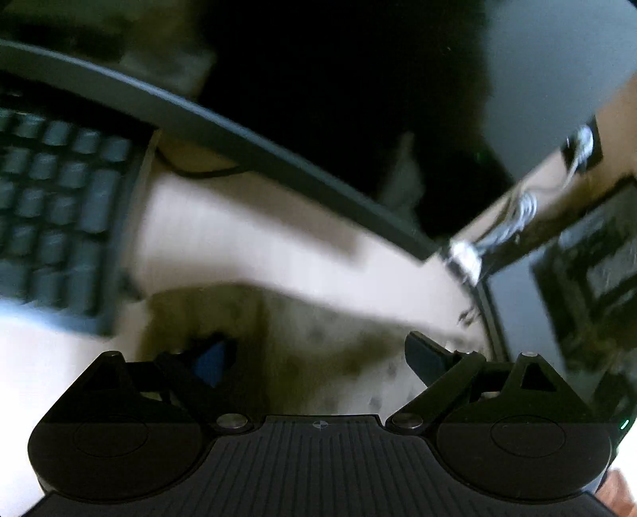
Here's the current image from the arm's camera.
Say the depth of the spot at pixel (291, 446). -> 5.2 cm
Taking depth into account, what's the distance between the spot at pixel (229, 243) and the spot at pixel (301, 265)? -> 6.9 cm
Give me the depth of the spot at pixel (315, 247). -> 28.5 cm
Which has more distance from the camera: the spot at pixel (269, 155) or the spot at pixel (301, 265)? -> The spot at pixel (301, 265)
Find the difference in distance from the camera, the spot at pixel (487, 261) versus the spot at pixel (327, 315). -> 28.1 cm
